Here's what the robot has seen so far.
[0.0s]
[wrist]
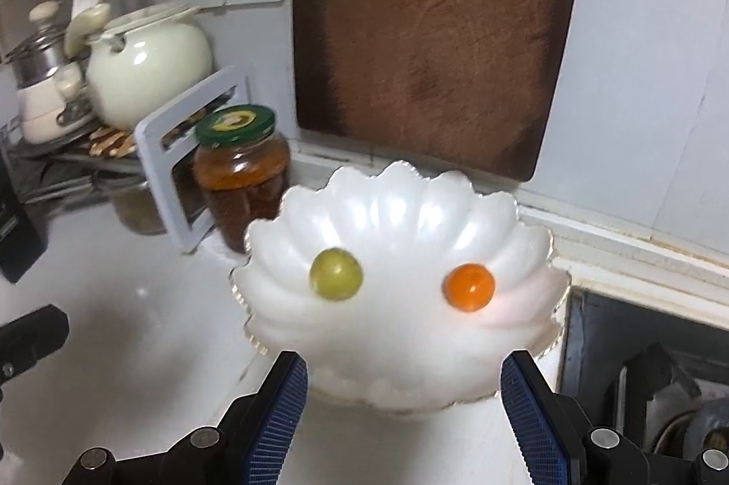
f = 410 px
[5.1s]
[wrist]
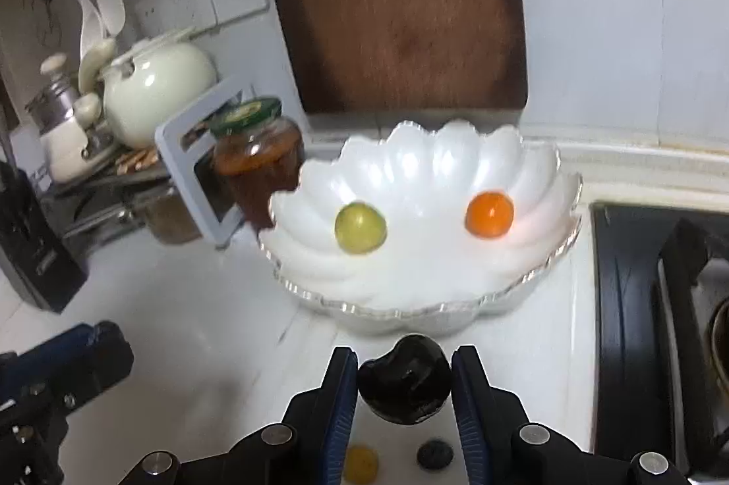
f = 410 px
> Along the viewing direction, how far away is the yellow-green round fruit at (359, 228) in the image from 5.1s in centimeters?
Estimated at 36.1 centimeters.
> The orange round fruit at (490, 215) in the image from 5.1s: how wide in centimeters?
4.5 centimeters, roughly.
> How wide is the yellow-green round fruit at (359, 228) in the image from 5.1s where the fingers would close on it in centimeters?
The yellow-green round fruit at (359, 228) in the image from 5.1s: about 4.8 centimeters.
